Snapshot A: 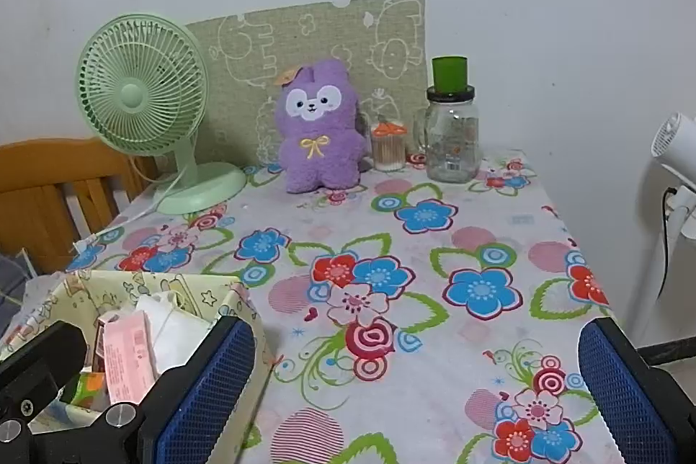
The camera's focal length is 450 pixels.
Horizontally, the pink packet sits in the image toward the left.
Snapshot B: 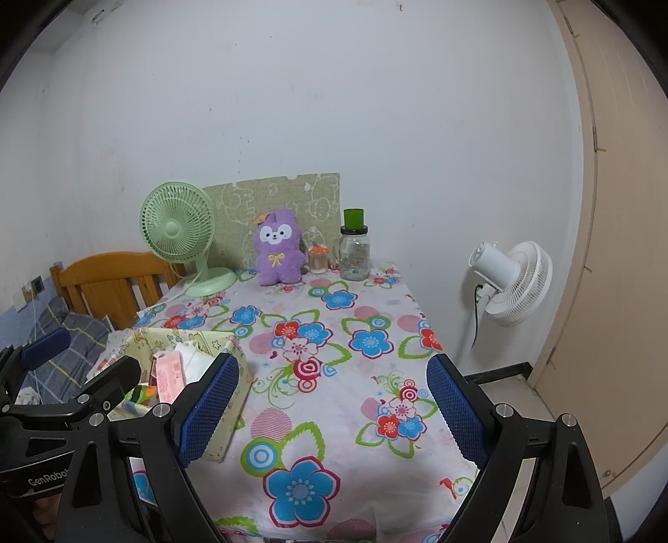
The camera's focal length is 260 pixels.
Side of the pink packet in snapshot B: left.
